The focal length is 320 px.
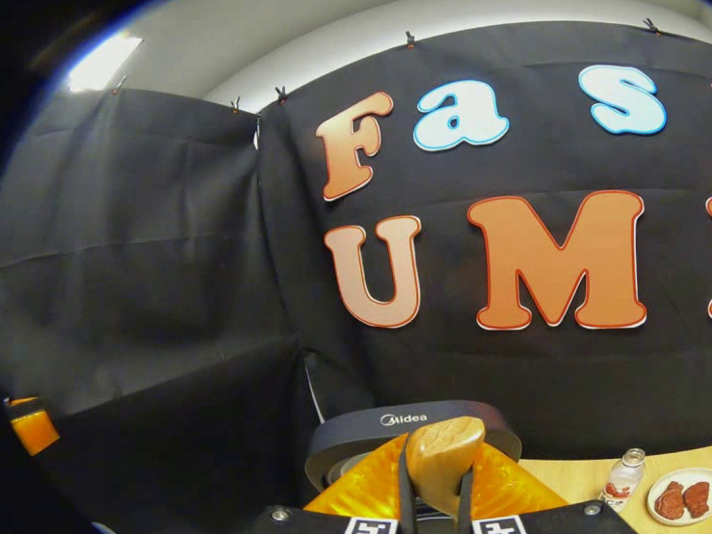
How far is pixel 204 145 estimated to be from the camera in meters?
0.87

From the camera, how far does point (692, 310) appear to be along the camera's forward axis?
0.32m

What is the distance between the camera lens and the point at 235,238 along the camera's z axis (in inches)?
36.24

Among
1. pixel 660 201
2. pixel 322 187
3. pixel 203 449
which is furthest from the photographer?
pixel 322 187

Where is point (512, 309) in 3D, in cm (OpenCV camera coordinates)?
(31.7, 9.7, 56.5)

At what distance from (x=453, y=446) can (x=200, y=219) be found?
0.93m

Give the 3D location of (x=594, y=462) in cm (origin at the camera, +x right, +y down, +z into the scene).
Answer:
(50.5, 50.0, 39.4)

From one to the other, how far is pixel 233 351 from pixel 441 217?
686 millimetres

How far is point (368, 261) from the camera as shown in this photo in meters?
0.80

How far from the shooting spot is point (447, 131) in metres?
0.64

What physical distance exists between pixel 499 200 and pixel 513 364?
406 millimetres

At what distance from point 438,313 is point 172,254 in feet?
2.36

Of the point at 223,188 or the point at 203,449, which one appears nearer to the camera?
the point at 203,449

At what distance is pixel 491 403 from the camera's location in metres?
0.60

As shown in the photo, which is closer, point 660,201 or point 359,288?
point 660,201

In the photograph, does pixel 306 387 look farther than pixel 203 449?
Yes

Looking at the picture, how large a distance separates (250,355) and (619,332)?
943 millimetres

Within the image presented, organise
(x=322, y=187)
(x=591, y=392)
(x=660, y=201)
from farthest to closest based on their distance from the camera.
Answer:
1. (x=322, y=187)
2. (x=591, y=392)
3. (x=660, y=201)

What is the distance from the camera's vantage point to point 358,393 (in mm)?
975

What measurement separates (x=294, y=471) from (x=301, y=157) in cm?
115.8

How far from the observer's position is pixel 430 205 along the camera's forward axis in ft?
2.20

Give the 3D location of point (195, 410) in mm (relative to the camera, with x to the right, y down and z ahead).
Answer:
(-450, 389, 643)

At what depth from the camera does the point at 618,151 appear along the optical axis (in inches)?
16.06
